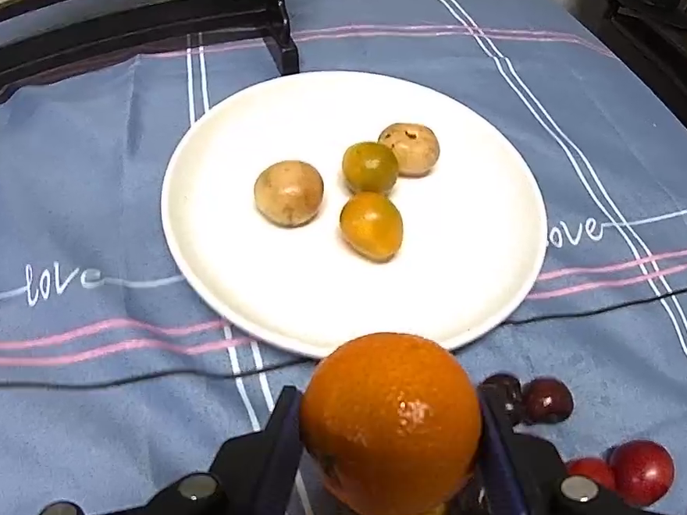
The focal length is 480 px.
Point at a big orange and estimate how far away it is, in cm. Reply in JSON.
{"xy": [388, 407], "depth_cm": 9.4}
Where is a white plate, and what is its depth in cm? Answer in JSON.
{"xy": [293, 288], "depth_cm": 28.4}
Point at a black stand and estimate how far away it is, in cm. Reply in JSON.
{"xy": [50, 55], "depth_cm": 34.2}
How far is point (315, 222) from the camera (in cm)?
31.4
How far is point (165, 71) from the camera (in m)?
0.397
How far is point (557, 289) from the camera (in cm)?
32.1
